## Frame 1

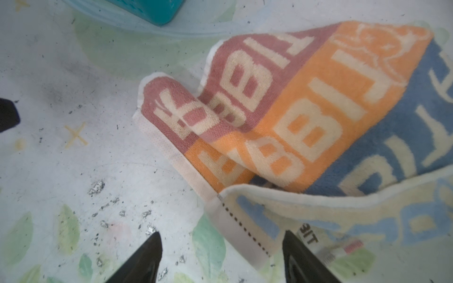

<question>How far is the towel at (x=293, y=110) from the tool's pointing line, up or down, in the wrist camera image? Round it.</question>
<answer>Go 6 cm up.</answer>
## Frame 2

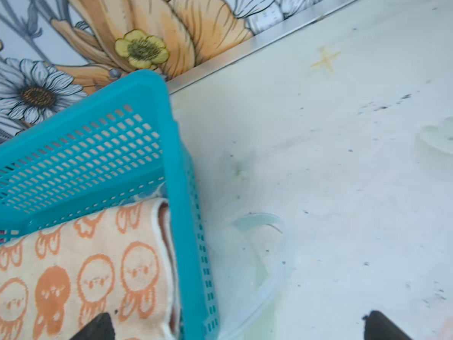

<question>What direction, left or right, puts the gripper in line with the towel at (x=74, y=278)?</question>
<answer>Left, I think.</answer>
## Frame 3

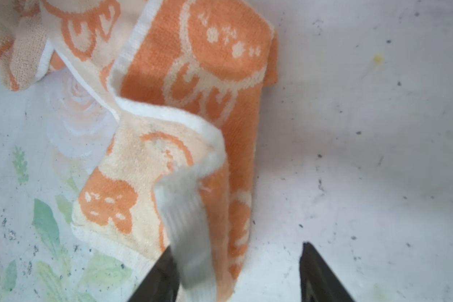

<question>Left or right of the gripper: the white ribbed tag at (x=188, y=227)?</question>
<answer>For the white ribbed tag at (x=188, y=227), it's left.</answer>
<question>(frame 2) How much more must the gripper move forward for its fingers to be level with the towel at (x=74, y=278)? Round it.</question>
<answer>Around 14 cm to go.</answer>
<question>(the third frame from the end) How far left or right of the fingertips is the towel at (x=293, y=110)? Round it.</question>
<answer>Looks like 6 cm right.</answer>
